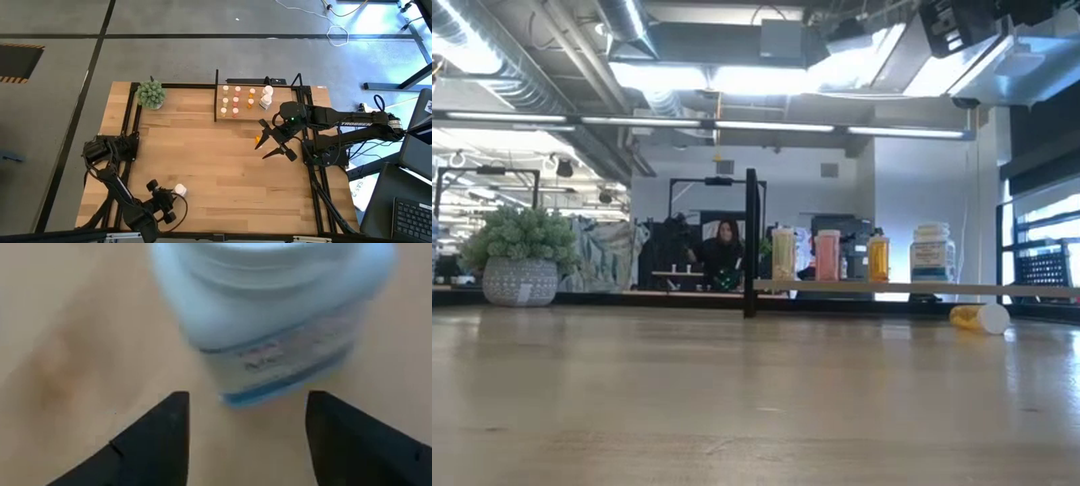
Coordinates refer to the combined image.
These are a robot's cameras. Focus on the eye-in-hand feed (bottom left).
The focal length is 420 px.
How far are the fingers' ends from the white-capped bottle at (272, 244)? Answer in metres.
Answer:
0.054 m.
